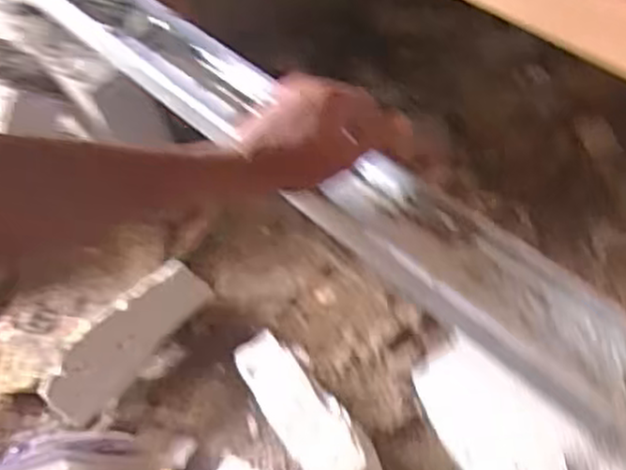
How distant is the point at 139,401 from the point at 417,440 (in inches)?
12.92

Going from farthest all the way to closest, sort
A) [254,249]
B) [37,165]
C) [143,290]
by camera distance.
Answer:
[254,249] → [143,290] → [37,165]

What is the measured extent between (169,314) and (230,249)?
0.435ft

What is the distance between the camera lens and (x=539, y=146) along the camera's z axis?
1029 mm

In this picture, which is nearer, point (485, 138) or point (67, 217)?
point (67, 217)

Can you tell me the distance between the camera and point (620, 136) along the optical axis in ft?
3.204

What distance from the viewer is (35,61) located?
982mm

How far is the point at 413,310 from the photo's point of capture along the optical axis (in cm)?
87.4

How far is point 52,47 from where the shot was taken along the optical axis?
0.971 m

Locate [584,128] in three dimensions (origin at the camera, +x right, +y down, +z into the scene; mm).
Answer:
(390, -150, 1006)

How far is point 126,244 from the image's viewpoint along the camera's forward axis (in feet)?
3.289

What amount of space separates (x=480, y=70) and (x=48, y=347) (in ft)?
2.164

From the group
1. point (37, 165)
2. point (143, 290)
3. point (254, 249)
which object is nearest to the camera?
point (37, 165)

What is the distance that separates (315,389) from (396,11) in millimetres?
542

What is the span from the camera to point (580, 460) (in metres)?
0.537

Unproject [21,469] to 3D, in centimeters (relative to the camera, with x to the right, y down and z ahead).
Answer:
(-21.6, 17.7, 66.2)

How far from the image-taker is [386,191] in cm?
60.2

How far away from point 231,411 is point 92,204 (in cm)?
42.8

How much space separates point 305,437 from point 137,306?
244mm

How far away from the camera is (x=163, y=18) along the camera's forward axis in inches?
29.82

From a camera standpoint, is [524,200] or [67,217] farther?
[524,200]

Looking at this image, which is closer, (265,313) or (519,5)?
(519,5)

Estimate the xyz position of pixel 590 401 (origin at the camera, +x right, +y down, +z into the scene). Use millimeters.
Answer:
(167, 100, 433)
